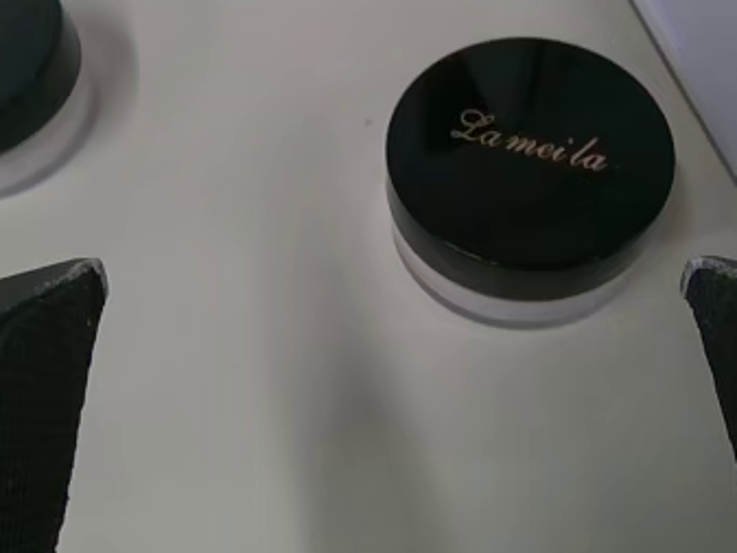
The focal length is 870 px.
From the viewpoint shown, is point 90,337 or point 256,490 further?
point 256,490

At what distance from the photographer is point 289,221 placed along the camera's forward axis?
0.584 ft

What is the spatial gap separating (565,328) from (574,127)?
3.7 centimetres

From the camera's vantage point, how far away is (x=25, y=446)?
7.4 centimetres

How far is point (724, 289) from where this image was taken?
0.311 ft

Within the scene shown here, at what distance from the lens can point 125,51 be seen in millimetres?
203

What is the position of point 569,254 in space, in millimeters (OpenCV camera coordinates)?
(34, -4, 149)

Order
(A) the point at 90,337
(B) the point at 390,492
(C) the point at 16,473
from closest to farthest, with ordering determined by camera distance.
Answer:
1. (C) the point at 16,473
2. (A) the point at 90,337
3. (B) the point at 390,492

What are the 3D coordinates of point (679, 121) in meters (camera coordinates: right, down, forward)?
(0.065, -0.033, 0.184)

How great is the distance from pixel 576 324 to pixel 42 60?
0.121 metres

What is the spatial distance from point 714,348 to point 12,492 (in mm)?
74

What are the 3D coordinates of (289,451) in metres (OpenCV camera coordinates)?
(-0.015, 0.031, 0.156)

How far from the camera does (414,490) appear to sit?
152 mm

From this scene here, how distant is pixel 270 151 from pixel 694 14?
0.298ft

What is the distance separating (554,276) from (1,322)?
101mm

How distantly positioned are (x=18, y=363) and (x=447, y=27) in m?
0.151

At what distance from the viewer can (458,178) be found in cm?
15.6

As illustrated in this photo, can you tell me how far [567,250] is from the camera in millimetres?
149

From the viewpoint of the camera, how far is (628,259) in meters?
0.155

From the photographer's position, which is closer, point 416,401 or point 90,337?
point 90,337

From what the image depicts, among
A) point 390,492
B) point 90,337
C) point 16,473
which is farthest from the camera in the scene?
point 390,492

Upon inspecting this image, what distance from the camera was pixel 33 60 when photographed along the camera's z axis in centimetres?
17.5

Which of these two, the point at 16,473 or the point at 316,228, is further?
the point at 316,228
